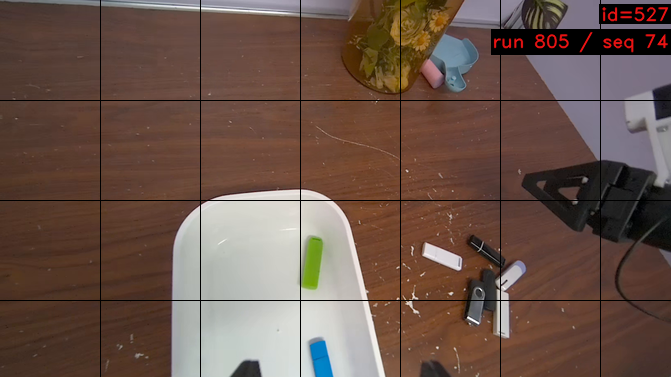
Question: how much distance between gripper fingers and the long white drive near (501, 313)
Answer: 35.6 centimetres

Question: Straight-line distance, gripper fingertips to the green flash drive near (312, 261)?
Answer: 23.3 centimetres

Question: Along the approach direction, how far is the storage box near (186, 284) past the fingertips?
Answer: 13.9 centimetres

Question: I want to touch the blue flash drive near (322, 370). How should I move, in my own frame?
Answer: left 2.0 centimetres, then down 18.2 centimetres, then forward 11.8 centimetres

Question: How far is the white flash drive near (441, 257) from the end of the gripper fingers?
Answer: 31.3 centimetres

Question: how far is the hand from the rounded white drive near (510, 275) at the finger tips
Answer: 38.5 centimetres

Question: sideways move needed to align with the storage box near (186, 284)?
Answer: left 14.6 centimetres

